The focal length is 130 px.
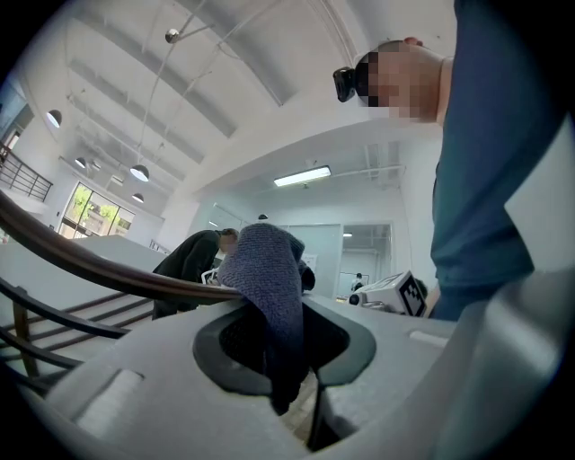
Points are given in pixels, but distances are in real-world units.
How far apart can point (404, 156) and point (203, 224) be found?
413.2cm

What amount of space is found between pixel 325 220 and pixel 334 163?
4.088 feet

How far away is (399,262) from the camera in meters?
1.814

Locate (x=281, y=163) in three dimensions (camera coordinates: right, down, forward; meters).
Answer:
(-0.050, -0.654, 1.297)

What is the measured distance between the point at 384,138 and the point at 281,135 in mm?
951

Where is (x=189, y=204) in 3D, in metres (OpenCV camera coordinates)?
(-2.401, -0.597, 2.911)

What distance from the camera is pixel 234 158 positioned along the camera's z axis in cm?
166.6

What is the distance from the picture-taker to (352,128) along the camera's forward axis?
2.626ft

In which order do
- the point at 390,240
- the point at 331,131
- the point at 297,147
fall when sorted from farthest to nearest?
the point at 390,240 > the point at 297,147 > the point at 331,131

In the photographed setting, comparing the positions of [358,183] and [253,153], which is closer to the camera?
[253,153]

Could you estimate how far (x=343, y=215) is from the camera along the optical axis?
2.729 metres

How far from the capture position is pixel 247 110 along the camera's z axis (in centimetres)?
206.1

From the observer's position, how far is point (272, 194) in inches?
158.95

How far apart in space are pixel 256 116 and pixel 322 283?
3448 millimetres

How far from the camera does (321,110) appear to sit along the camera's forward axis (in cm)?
107.7

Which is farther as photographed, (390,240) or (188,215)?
(188,215)

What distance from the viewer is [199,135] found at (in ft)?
8.617
